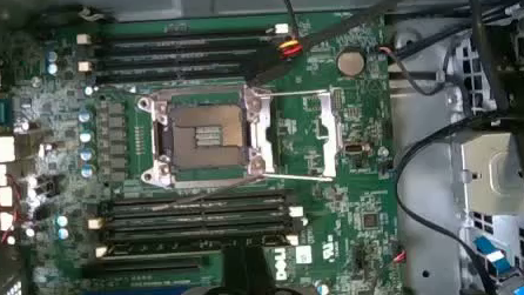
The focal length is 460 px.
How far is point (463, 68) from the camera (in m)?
0.37
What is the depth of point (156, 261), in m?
0.35
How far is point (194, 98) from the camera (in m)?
0.36
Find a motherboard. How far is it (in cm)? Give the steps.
Location: (166, 162)
Opposite edges: (26, 163), (391, 163)
Apparent span = 391 - 26 = 365 px
Physical span: about 28.1 cm
Distance = focal length * physical span / apparent span = 460 * 28.1 / 365 = 35.4 cm
